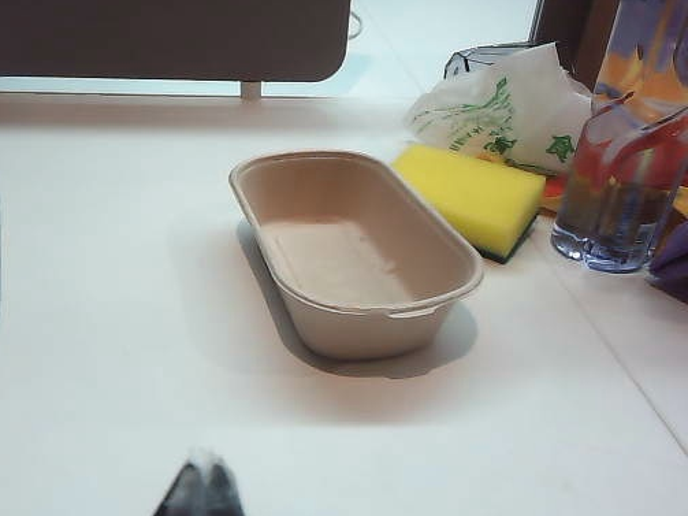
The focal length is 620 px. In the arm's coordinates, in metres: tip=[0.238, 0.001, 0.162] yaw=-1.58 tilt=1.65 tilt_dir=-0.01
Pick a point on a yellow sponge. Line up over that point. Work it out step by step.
Yellow sponge: at (488, 200)
Going straight down, the gripper lands: below the image
Offset right in the image ≈ 0.152 m
Offset up in the image ≈ 0.317 m
Image right, in the arm's axes = (cos(yaw), sin(yaw)) = (cos(-1.58), sin(-1.58)) = (-0.009, -1.000)
Image up, in the arm's axes = (-sin(yaw), cos(yaw)) = (1.000, -0.009)
Move = offset right × image right + offset up × image up = 0.152 × (-0.009, -1.000) + 0.317 × (1.000, -0.009) = (0.316, -0.155) m
Target = tip + move = (0.238, 0.001) + (0.316, -0.155) = (0.554, -0.154) m
Length of the move = √(0.316² + (-0.155)²) = 0.352 m
Already lined up (within 0.02 m)? 0.352 ≥ 0.02, so no
